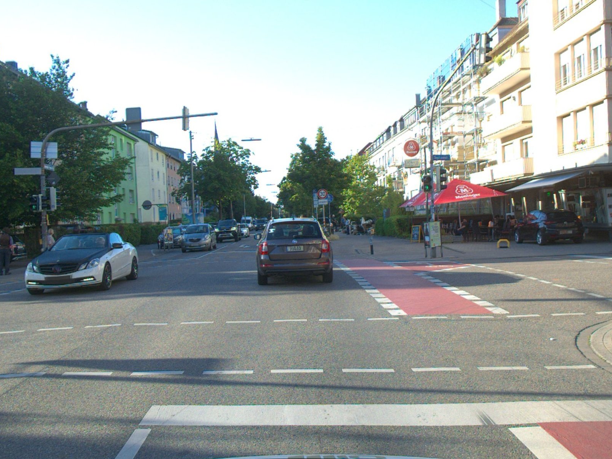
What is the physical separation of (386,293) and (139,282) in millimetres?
7122

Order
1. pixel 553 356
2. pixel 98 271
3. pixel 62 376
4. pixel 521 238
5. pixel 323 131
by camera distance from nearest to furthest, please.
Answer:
pixel 62 376, pixel 553 356, pixel 98 271, pixel 521 238, pixel 323 131

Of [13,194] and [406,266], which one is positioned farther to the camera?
[13,194]

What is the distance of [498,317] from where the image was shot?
9082mm

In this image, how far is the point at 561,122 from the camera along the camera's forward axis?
28498 mm

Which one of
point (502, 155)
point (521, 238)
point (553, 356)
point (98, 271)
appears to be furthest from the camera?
point (502, 155)

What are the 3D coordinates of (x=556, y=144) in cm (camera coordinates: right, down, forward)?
(1163, -377, 2872)

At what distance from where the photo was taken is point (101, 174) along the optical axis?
33535mm

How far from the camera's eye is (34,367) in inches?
254

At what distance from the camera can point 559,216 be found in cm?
2579

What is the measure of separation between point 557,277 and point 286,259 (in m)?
5.84

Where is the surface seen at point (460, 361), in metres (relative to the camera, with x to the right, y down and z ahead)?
(1.61, 1.31, 6.44)

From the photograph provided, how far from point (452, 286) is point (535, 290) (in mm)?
1770

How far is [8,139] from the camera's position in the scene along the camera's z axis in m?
29.9

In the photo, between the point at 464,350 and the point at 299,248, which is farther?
the point at 299,248

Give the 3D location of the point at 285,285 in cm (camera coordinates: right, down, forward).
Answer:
(-45, 118, 1361)

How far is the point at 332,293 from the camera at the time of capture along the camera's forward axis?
12198 mm

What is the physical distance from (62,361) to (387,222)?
34933 mm

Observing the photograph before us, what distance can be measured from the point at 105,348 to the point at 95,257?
7704mm

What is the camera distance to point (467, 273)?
14782mm

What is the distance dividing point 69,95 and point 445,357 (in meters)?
29.7

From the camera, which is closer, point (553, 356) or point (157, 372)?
point (157, 372)

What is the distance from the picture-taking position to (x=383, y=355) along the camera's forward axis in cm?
683
